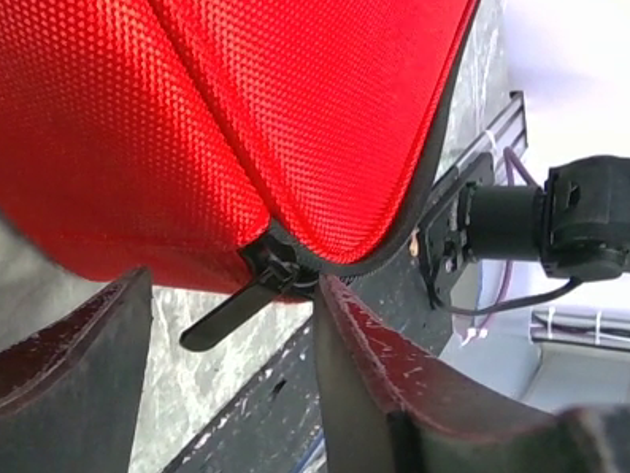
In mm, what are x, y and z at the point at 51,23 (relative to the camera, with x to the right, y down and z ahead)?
(-45, -36, 101)

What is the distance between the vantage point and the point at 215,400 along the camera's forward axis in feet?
0.869

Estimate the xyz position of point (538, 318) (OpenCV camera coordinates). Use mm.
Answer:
(284, 104, 828)

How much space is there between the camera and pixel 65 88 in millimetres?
112

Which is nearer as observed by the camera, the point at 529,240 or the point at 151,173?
the point at 151,173

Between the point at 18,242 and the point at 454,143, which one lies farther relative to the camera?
the point at 454,143

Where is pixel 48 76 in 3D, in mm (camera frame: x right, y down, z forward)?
(-50, -30, 111)

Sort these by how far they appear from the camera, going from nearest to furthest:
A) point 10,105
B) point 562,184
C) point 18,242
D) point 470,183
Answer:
point 10,105 → point 18,242 → point 562,184 → point 470,183

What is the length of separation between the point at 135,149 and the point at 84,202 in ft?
0.115

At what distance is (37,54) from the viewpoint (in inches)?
4.22

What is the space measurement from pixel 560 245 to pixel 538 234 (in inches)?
1.10

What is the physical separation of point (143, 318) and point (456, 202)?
419mm

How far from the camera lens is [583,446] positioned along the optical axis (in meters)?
0.034

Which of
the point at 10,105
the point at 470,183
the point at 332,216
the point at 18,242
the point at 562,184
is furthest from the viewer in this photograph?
the point at 470,183

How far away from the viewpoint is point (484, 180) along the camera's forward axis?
23.27 inches

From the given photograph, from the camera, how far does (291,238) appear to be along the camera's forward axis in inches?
5.56

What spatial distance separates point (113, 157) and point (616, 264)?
416 millimetres

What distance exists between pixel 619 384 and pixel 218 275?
0.722m

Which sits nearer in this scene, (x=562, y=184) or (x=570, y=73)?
(x=562, y=184)

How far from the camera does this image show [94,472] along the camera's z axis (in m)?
0.095

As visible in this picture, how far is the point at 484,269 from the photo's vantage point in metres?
0.623

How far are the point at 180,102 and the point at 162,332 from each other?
141 mm

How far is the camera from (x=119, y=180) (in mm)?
132
